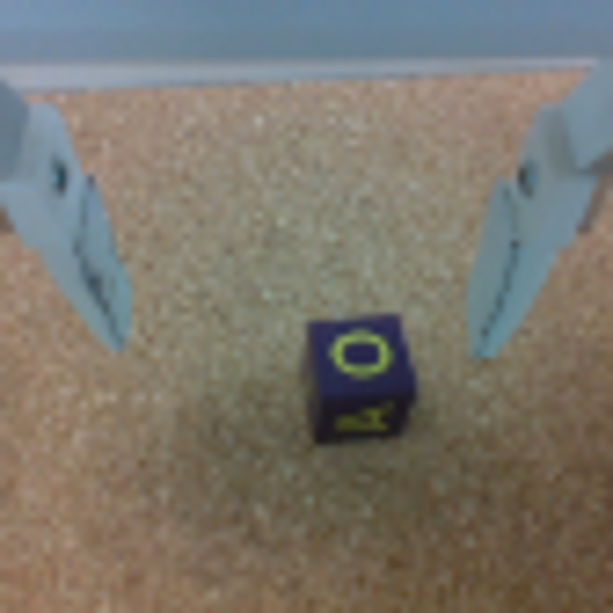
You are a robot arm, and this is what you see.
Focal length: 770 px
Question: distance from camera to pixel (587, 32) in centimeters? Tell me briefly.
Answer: I'd say 50.5 centimeters.

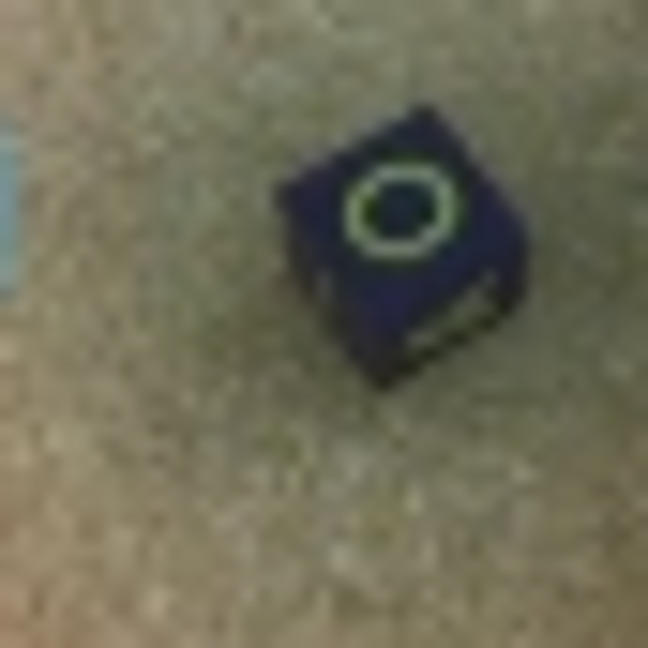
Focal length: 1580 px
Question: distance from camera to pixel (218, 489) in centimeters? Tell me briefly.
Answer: I'd say 31.0 centimeters.

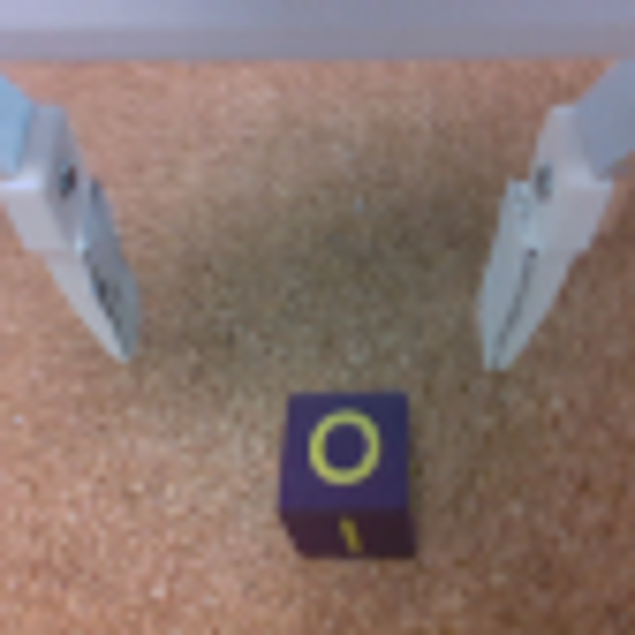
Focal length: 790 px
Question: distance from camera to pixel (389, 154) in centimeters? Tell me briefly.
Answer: I'd say 34.1 centimeters.

